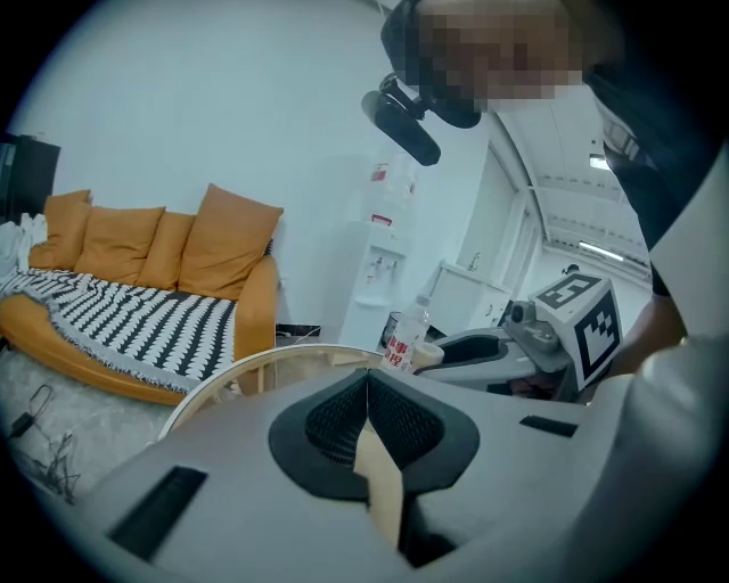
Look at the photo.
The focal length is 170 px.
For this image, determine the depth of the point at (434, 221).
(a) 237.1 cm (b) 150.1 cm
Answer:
b
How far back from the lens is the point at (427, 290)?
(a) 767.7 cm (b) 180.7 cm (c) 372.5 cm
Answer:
b
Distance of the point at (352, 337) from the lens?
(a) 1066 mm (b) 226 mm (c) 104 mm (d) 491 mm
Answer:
a
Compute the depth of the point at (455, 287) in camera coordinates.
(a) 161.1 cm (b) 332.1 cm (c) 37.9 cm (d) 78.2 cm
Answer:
a
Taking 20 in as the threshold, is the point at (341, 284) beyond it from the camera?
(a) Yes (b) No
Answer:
a
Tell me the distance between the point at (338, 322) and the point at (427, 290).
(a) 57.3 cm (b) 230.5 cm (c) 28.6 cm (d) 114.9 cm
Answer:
d
